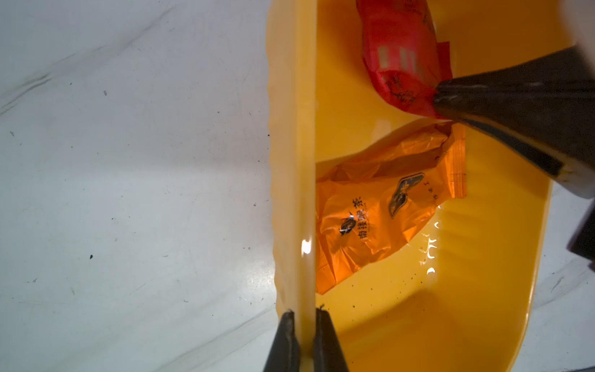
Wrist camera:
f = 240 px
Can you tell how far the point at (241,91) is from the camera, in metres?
0.190 metres.

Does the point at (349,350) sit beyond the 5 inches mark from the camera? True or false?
True.

